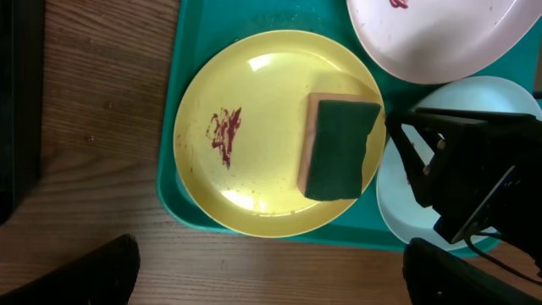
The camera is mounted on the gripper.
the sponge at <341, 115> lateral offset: right 2.3 in
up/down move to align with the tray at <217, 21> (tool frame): up 2.8 in
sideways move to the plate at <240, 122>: left 1.1 in
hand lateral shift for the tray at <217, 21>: left 1.7 in
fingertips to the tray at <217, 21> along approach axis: 6.6 in
